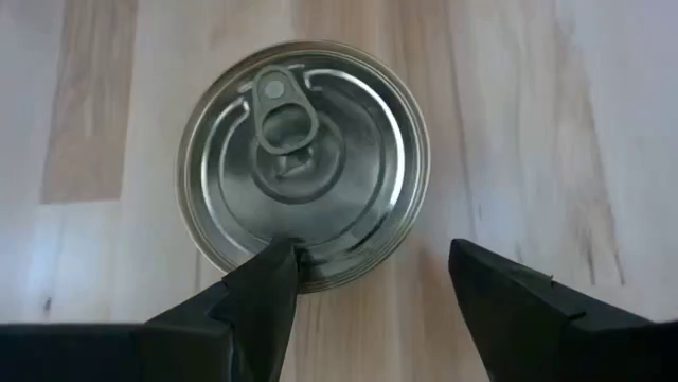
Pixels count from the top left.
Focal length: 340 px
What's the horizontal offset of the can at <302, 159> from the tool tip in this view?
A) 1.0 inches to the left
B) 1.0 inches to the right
A
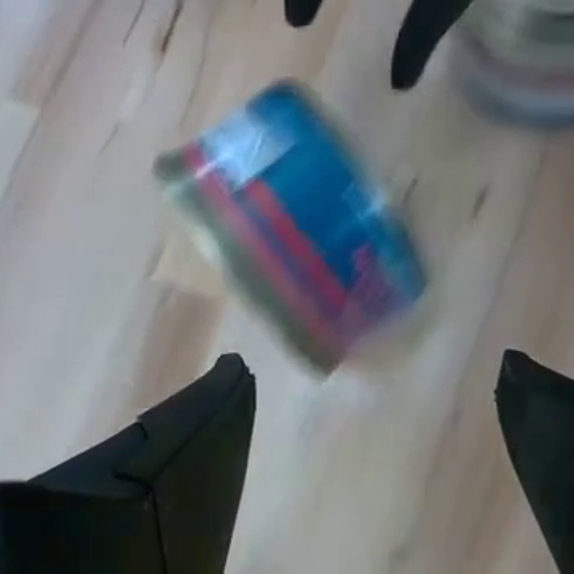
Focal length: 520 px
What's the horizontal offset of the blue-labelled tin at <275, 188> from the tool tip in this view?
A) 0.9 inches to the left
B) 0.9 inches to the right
A
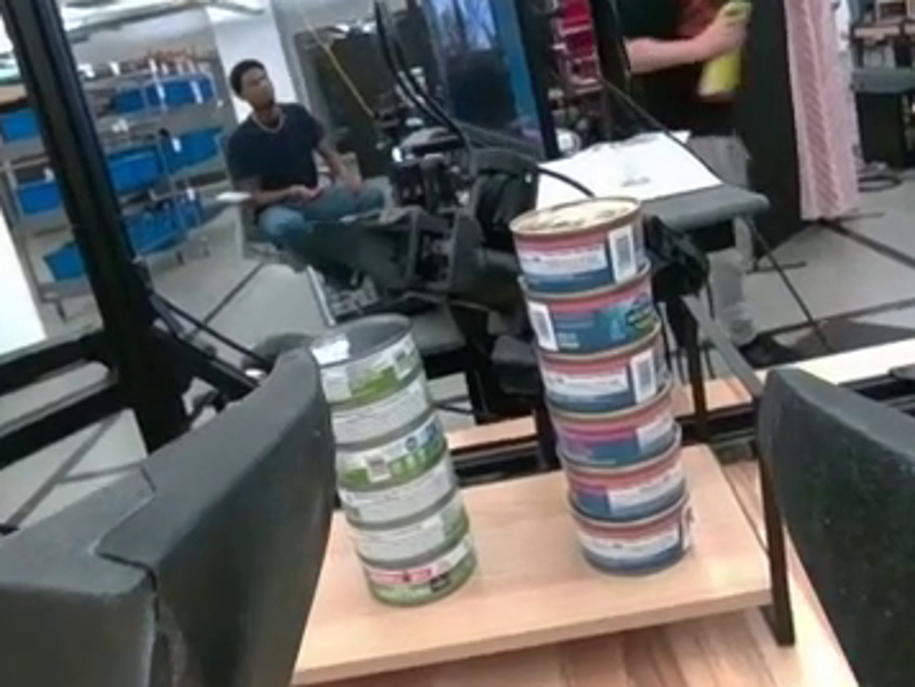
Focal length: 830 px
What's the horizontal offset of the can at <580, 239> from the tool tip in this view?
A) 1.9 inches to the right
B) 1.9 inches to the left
A
